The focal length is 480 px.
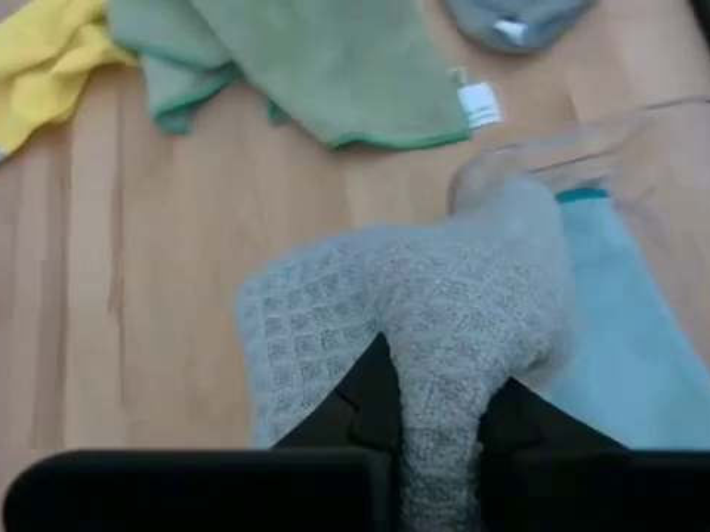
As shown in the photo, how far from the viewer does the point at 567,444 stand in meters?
0.06

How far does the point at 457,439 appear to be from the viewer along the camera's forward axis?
0.07 meters

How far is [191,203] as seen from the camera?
394mm

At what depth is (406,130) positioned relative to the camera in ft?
1.26

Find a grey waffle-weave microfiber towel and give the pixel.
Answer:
[407, 316]

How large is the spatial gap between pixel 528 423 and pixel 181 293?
0.35 m

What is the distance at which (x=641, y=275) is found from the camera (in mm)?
288

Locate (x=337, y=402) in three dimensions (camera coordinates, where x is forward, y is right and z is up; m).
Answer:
(0.071, -0.002, -0.020)

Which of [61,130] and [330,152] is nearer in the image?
[330,152]

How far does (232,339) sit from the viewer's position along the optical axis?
35.7cm

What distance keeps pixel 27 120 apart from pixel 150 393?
0.876 ft

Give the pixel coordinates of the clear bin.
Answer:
(658, 148)

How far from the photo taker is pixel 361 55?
39.1 centimetres

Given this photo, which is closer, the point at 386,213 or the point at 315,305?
the point at 315,305

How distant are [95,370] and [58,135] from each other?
218mm

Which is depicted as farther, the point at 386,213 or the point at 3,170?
the point at 3,170

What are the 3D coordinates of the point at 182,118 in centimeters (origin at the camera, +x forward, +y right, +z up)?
(41.2, -14.7, 12.6)

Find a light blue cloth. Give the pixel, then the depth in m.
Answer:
(629,348), 0.276 m

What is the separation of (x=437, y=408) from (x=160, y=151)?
401 millimetres

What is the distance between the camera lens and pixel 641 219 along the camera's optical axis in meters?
0.34
